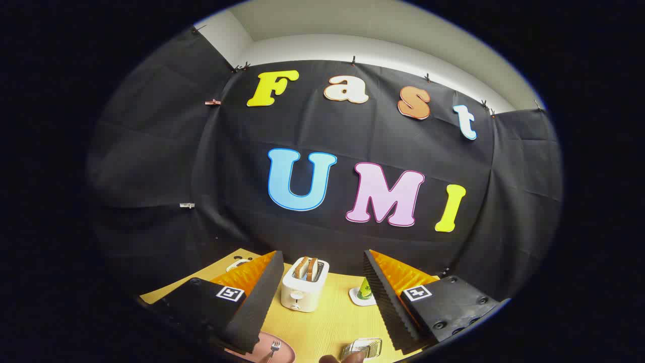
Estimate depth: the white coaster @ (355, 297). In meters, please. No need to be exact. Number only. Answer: 0.52
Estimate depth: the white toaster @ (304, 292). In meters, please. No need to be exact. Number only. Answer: 0.39
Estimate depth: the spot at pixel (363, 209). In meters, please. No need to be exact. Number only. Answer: 0.75
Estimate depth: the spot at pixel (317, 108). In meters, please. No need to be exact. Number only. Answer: 0.74
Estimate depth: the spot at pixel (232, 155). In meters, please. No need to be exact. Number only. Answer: 0.81
